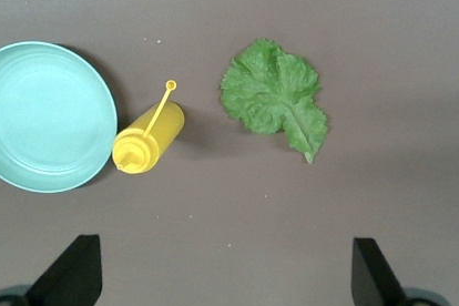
Measure the width of the lettuce leaf from the image.
A) 0.091 m
B) 0.142 m
B

Range to the yellow squeeze bottle?
A) 0.201 m
B) 0.288 m
C) 0.412 m
C

Give me the direct distance from the yellow squeeze bottle at (141, 144) to the mint green plate at (40, 122).
A) 0.232 m
B) 0.602 m
C) 0.374 m
D) 0.144 m
A

